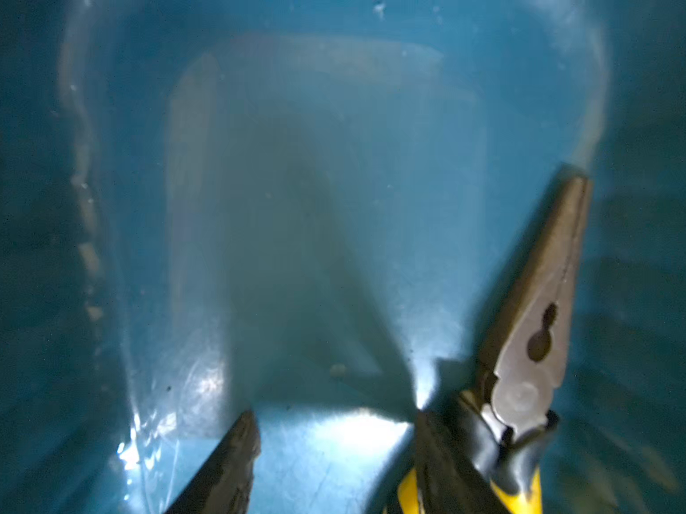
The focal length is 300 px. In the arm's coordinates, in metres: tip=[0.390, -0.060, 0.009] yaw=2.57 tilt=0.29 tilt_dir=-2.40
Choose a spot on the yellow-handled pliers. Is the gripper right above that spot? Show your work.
Yellow-handled pliers: at (494, 440)
Going straight down, the gripper lands at: (331, 413)
Error right in the image: about 0.054 m
Error up in the image: about -0.009 m
Image right, in the arm's axes = (cos(yaw), sin(yaw)) = (cos(2.57), sin(2.57)) = (-0.841, 0.541)
Image up, in the arm's axes = (-sin(yaw), cos(yaw)) = (-0.541, -0.841)
Move = error right * image right + error up * image up = 0.054 * (-0.841, 0.541) + (-0.009) * (-0.541, -0.841) = (-0.041, 0.037) m
New position = tip + move = (0.390, -0.060) + (-0.041, 0.037) = (0.349, -0.023) m
Distance to move = sqrt((-0.041)^2 + 0.037^2) = 0.055 m
Lined up (within 0.02 m)? 0.055 >= 0.02, so no
